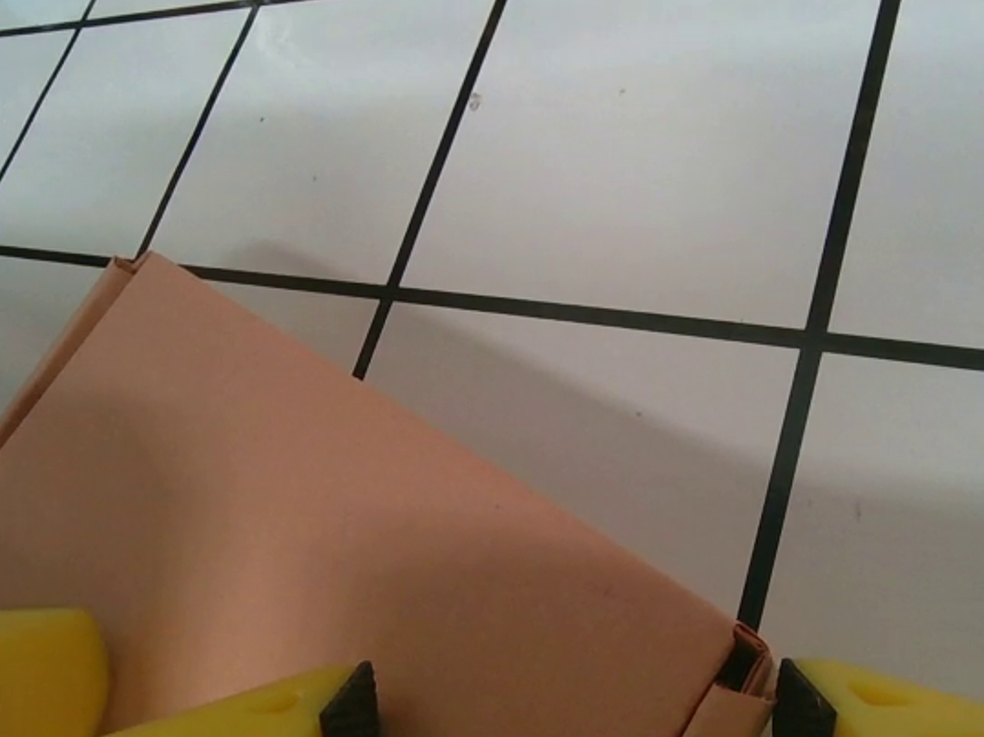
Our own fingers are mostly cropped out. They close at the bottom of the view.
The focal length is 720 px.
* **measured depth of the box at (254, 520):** 5 inches
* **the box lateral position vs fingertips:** 2 inches to the left
